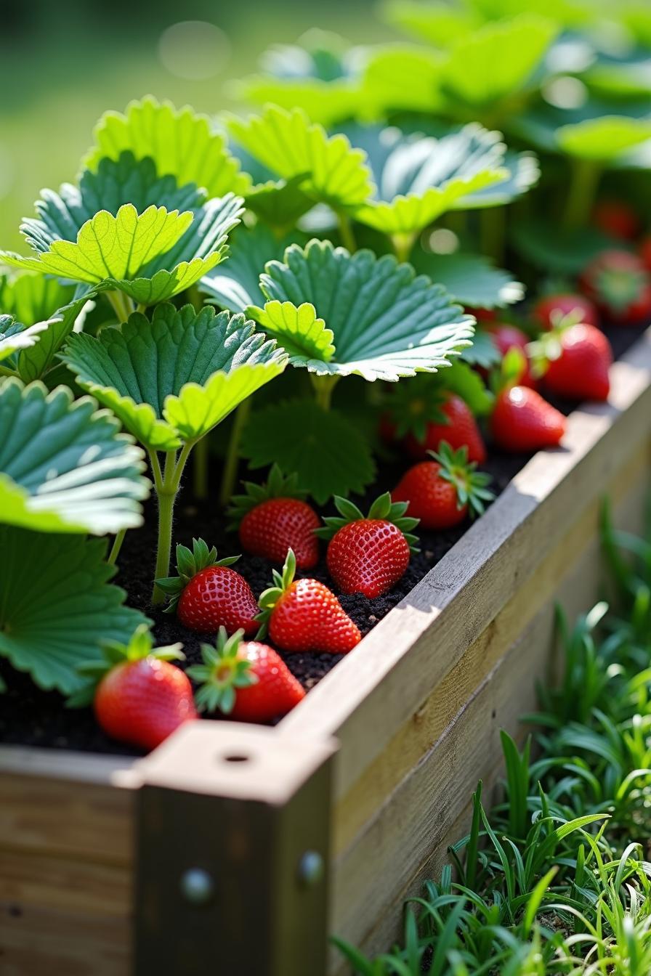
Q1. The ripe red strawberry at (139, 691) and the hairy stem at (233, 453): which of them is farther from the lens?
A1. the hairy stem

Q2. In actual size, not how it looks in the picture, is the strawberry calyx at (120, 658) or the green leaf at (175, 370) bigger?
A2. the green leaf

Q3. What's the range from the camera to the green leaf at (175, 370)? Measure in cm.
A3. roughly 65.6 cm

